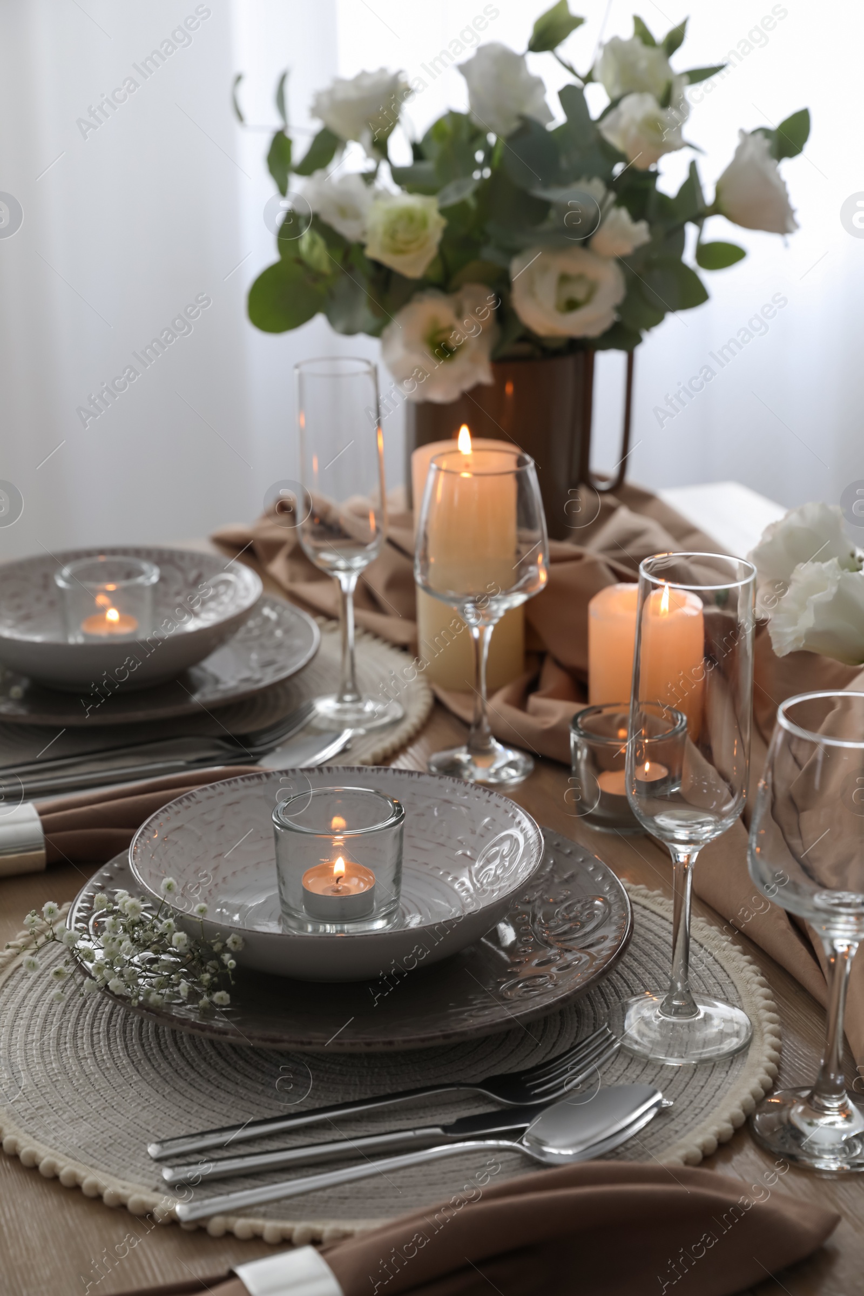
the depth at the wine glass seen at x=687, y=768? (Unit: m) Leave out the unit. Answer: 0.875
What's the range from the camera to the stacked plate seen at x=406, y=972? (Unit: m) Leave out the unit. Answer: 0.921
What's the depth to the gray ceramic bowl seen at x=437, y=867? (Unit: m) Leave out the unit. Answer: 0.998
What is the depth value of the fork seen at x=490, y=1087? (Unit: m) Leave out the unit. Answer: 0.857
The surface at x=35, y=1038 — depth? (Unit: m) Leave out the unit. Answer: 0.906
Give me the depth of the silver cutlery seen at x=537, y=1143. (Unit: m) Leave out the unit. Answer: 0.830
What's the range from the camera to the surface at x=377, y=1018? (Unit: m) Leave out the unit. Answer: 0.887
